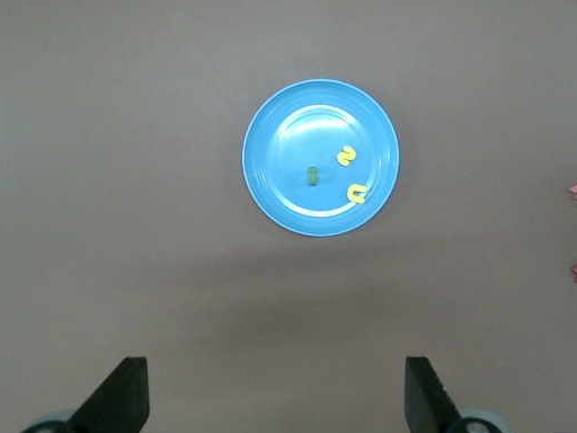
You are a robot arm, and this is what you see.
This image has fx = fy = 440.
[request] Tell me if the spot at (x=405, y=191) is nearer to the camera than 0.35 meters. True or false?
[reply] False
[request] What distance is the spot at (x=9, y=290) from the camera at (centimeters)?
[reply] About 60.4 centimeters
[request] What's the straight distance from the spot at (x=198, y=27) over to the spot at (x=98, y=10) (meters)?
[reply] About 0.128 meters
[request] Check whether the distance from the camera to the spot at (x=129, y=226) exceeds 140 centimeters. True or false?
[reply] False
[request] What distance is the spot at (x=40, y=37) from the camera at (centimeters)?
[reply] About 55.6 centimeters
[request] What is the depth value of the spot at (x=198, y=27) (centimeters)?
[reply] About 55.2 centimeters
